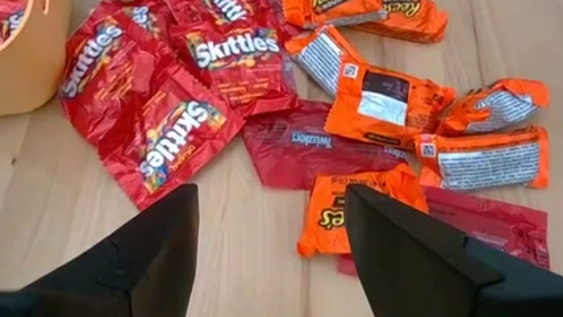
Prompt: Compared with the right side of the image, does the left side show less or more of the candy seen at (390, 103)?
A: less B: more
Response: A

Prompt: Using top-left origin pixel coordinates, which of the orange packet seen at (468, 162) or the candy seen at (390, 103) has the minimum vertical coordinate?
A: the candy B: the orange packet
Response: A

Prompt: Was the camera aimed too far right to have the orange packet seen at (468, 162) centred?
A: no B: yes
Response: A

